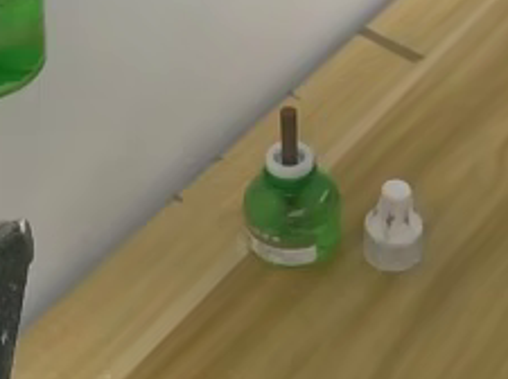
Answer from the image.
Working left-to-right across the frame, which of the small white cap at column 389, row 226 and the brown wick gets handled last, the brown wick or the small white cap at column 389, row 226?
The small white cap.

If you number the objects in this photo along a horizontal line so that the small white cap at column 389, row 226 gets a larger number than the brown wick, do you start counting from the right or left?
Left.

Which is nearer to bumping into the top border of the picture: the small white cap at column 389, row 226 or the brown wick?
The brown wick.

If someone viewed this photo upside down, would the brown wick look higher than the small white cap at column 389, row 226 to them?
No.

